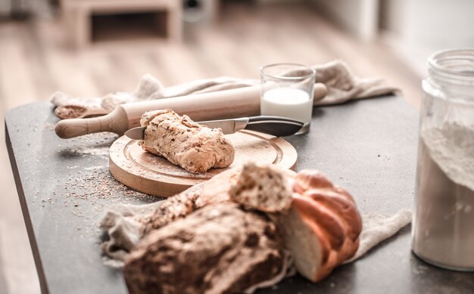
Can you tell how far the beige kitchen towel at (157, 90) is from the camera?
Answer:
The depth is 169 centimetres.
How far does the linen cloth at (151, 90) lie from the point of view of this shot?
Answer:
Close to 170 centimetres.
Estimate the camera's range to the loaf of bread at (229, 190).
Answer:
Depth: 123 centimetres.
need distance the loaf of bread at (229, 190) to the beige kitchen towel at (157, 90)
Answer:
Roughly 49 centimetres in a straight line.
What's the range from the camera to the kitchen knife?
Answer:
149 centimetres, roughly.
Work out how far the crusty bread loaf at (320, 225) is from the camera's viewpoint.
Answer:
It's 121 centimetres away.
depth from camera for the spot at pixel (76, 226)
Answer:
About 133 centimetres.
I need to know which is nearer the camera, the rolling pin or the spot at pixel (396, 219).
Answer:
The spot at pixel (396, 219) is closer.
